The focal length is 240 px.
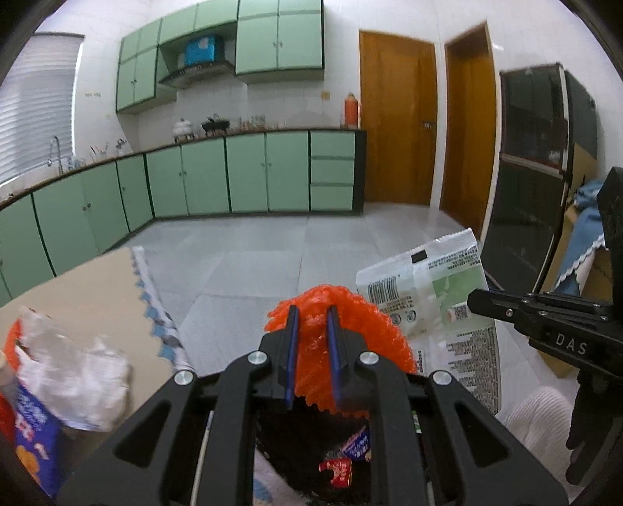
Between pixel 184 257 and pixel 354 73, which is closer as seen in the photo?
pixel 184 257

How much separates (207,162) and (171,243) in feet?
2.63

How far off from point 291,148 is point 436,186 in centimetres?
177.5

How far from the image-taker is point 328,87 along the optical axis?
81.40 inches

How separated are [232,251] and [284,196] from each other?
0.77 m

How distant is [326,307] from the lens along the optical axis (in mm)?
123

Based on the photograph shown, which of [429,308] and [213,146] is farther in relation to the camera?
[213,146]

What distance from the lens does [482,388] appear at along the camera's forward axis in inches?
4.77

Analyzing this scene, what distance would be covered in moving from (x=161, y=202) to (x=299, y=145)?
1.52 meters

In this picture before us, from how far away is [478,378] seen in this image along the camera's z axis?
0.409 feet

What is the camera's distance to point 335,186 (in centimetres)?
200.6

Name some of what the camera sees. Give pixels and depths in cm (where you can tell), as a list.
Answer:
- orange foam net sleeve (371,329)
- wrapper (436,288): 15.7 cm

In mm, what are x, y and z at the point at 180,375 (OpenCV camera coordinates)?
(-46, 42, 66)

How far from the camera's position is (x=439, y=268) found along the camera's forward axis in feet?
0.52

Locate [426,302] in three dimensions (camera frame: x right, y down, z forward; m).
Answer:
(0.083, 0.035, 0.160)

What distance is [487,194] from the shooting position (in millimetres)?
1762

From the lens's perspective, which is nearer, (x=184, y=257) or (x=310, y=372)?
(x=310, y=372)

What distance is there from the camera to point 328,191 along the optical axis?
202.6 cm
